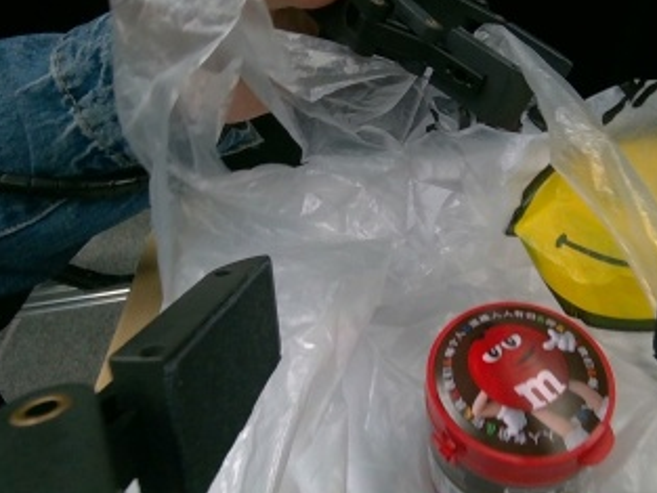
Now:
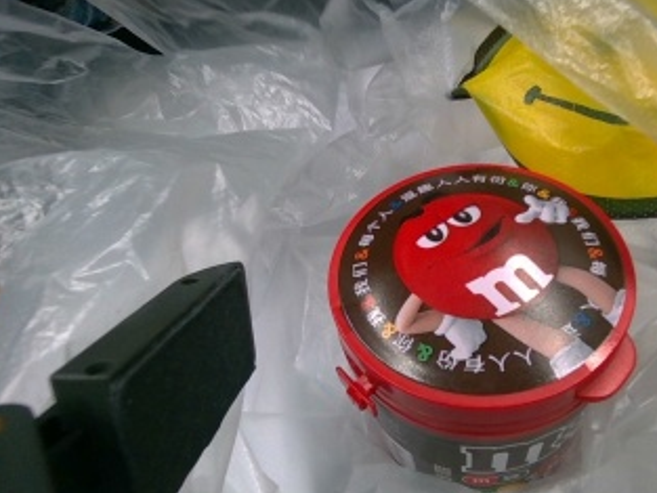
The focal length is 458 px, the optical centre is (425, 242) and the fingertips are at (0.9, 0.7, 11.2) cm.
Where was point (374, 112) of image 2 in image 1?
[442, 224]
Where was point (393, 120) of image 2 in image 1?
[458, 234]
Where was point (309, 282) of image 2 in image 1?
[377, 362]
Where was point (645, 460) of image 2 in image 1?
out of view
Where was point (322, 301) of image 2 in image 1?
[391, 382]
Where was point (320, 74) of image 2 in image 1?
[400, 182]
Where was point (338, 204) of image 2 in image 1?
[409, 291]
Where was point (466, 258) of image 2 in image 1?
[513, 370]
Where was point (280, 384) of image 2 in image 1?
[353, 440]
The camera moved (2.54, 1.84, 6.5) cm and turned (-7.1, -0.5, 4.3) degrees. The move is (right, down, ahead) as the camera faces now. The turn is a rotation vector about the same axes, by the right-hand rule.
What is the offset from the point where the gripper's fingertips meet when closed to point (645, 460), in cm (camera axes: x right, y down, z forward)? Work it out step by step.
In image 1: out of view, so can't triangulate
Estimated depth ≈ 13.8 cm
Right of the camera = (x − centre x) × depth / focal length = (645 − 425) × 13.8 / 458 = 6.6 cm
Down from the camera = (y − centre y) × depth / focal length = (460 − 242) × 13.8 / 458 = 6.6 cm
Offset = (right, down, depth) − fingertips = (6.6, 6.6, 13.8) − (0.9, 0.7, 11.2) = (5.7, 5.9, 2.6) cm
If I closed now, would that point be between the fingertips? no
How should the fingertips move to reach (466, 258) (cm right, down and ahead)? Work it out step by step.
In image 1: (513, 370)
Lens distortion: small
Without the rotation = (513, 370) rotated by (7.1, 0.5, -4.3) degrees = (522, 304)
Parallax in x = 522 − 466 = 56 px
Pixels from centre = 522 − 425 = 97 px
Depth = (focal length × move right − pixels from centre × move ahead) / parallax = (458 × 2.54 − 97 × 6.5) / 56 = (1163.32 − 630.5) / 56 = 532.82 / 56 = 9.5 cm
Right of the camera = (x − centre x) × depth / focal length = (466 − 425) × 9.5 / 458 = 0.9 cm
Down from the camera = (y − centre y) × depth / focal length = (258 − 242) × 9.5 / 458 = 0.3 cm
Offset = (right, down, depth) − fingertips = (0.9, 0.3, 9.5) − (0.9, 0.7, 11.2) = (0.0, -0.4, -1.7) cm
If I closed now, would that point be between the fingertips? yes
